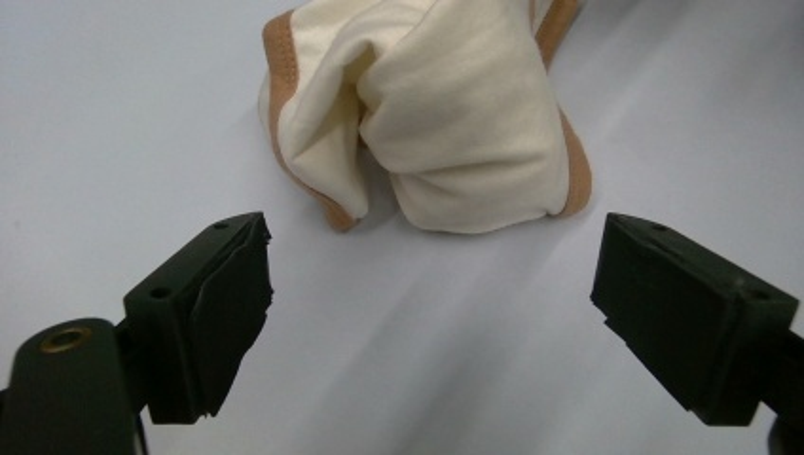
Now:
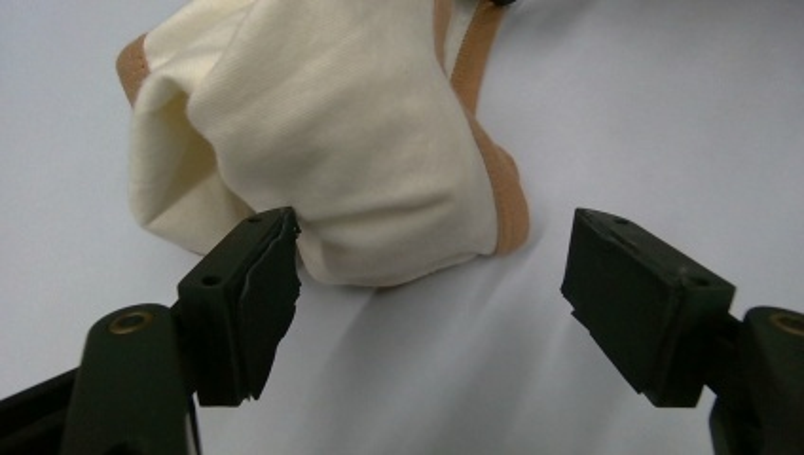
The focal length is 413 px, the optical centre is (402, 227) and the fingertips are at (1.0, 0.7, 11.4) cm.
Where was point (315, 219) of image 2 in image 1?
[440, 167]
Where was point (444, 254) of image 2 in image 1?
[526, 208]
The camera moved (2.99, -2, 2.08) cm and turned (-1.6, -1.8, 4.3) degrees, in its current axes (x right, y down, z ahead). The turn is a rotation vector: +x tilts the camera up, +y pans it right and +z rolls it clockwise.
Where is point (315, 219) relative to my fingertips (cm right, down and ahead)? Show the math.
Match in image 1: (440, 167)
Lens distortion: small
With the camera's turn undone = (440, 167) rotated by (1.6, 1.8, -4.3) degrees = (448, 152)
Shift in x = 448 - 315 = 133 px
Pixels from centre = 448 - 402 = 46 px
Depth = (focal length × move right - pixels from centre × move ahead) / shift = (413 × 2.99 - 46 × 2.08) / 133 = (1234.87 - 95.68) / 133 = 1139.19 / 133 = 8.6 cm
Right of the camera = (x - centre x) × depth / focal length = (315 - 402) × 8.6 / 413 = -1.8 cm
Down from the camera = (y - centre y) × depth / focal length = (219 - 227) × 8.6 / 413 = -0.2 cm
From the fingertips = (right, down, depth) - fingertips = (-1.8, -0.2, 8.6) - (1.0, 0.7, 11.4) = (-2.8, -0.9, -2.8) cm
Between the fingers? maybe
